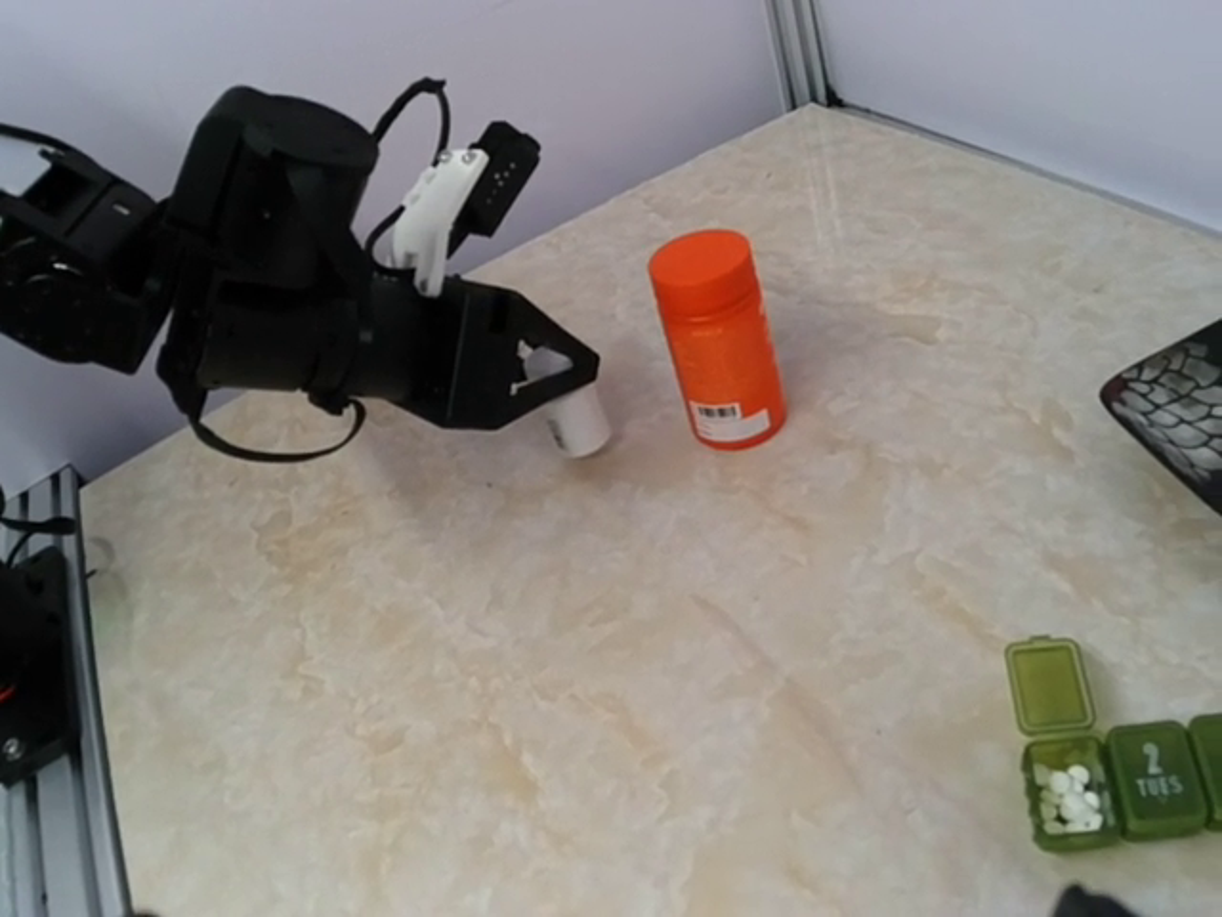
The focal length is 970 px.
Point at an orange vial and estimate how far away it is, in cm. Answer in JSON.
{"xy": [707, 285], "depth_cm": 45.1}
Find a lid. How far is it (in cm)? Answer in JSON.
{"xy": [1051, 688], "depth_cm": 33.7}
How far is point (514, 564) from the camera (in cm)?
49.7
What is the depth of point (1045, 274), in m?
0.559
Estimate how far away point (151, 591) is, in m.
0.570
